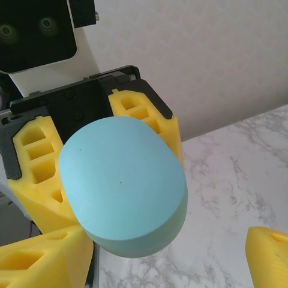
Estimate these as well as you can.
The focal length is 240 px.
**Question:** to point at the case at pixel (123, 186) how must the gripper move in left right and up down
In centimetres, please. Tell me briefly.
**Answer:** 1.5 cm left and 2.7 cm up.

